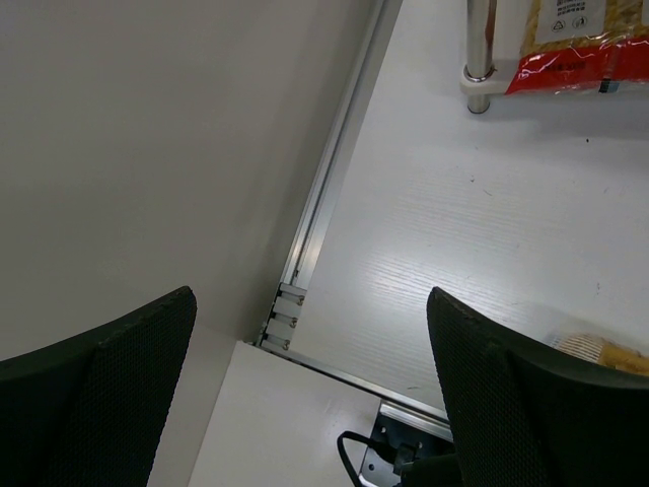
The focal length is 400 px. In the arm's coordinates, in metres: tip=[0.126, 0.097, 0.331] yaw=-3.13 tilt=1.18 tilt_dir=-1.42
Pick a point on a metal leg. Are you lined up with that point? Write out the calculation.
Metal leg: pixel (481, 24)
Where the gripper would land if lowered straight down: (414, 336)
Offset right in the image ≈ 0.091 m
Offset up in the image ≈ 0.261 m
Image right, in the arm's axes = (cos(yaw), sin(yaw)) = (cos(-3.13), sin(-3.13)) = (-1.000, -0.012)
Image up, in the arm's axes = (-sin(yaw), cos(yaw)) = (0.012, -1.000)
Move = offset right * image right + offset up * image up = 0.091 * (-1.000, -0.012) + 0.261 * (0.012, -1.000) = (-0.088, -0.262) m
Target = tip + move = (0.126, 0.097) + (-0.088, -0.262) = (0.038, -0.165) m
Distance to move = sqrt((-0.088)^2 + (-0.262)^2) = 0.276 m
Lined up (within 0.02 m)? 0.276 >= 0.02, so no
